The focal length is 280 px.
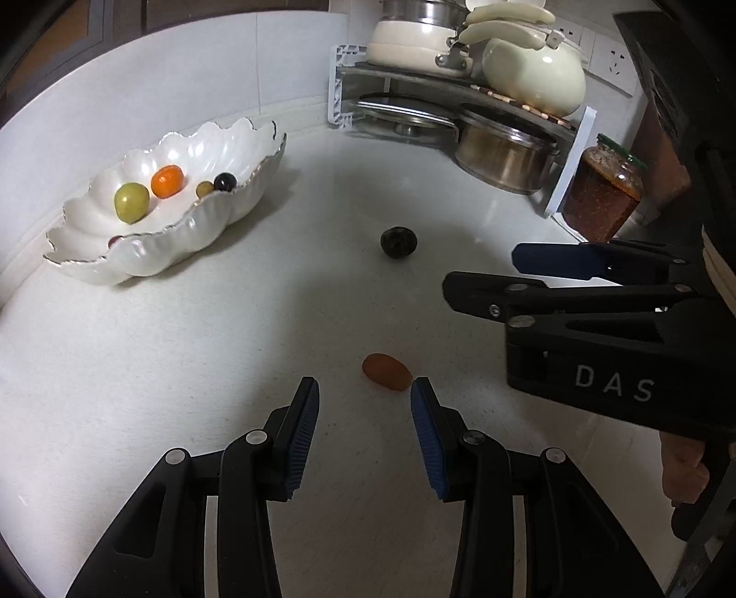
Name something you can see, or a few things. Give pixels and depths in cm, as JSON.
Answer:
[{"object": "dark grape", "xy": [224, 182], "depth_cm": 24.9}, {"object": "white table", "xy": [137, 368], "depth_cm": 14.9}, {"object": "small orange-red fruit", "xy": [386, 371], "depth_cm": 15.6}, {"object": "dark fruit", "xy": [399, 242], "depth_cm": 21.4}]

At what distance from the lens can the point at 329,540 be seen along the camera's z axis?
0.11m

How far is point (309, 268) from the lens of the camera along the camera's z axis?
0.21 m

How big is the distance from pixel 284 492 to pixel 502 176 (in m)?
0.41

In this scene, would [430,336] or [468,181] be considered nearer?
[430,336]

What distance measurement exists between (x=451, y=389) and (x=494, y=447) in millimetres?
95

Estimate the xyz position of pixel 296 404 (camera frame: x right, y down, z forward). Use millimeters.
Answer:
(-24, 33, 95)

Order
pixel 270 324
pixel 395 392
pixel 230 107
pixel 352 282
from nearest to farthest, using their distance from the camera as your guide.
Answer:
pixel 395 392 < pixel 270 324 < pixel 352 282 < pixel 230 107

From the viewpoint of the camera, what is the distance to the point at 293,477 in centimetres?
7.1

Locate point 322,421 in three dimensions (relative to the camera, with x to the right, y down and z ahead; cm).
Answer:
(-2.3, 6.0, 14.6)

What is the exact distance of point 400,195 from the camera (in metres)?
0.30

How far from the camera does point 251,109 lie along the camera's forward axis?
35.8cm

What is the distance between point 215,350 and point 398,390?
4.68 inches

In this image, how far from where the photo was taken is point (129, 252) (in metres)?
0.14

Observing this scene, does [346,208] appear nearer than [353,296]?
No

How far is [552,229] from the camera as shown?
29.6 centimetres

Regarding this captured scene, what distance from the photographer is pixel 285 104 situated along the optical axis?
38.9 cm

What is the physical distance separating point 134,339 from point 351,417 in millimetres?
172
